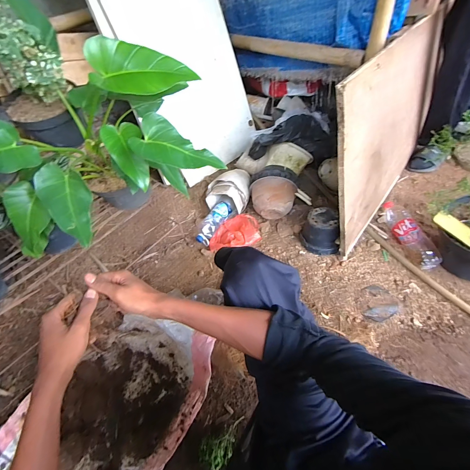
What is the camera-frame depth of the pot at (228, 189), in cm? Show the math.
Opposite edges: (205, 192), (249, 192)
Real size parallel to the image plane ≈ 21.6 cm
Apparent size = 249 - 205 = 44 px
Focal length ≈ 270 px
Depth = focal length · real size / apparent size = 270 · 21.6 / 44 = 132.5 cm
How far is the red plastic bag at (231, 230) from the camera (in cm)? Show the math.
Opposite edges: (209, 241), (260, 233)
Real size parallel to the image plane ≈ 23.1 cm
Apparent size = √((260 - 209)² + (241 - 233)²) = 52 px
Depth = focal length · real size / apparent size = 270 · 23.1 / 52 = 119.9 cm
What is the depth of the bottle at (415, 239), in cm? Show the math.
Opposite edges: (384, 202), (434, 267)
Real size parallel to the image plane ≈ 32.3 cm
Apparent size = √((434 - 384)² + (267 - 202)²) = 82 px
Depth = focal length · real size / apparent size = 270 · 32.3 / 82 = 106.4 cm
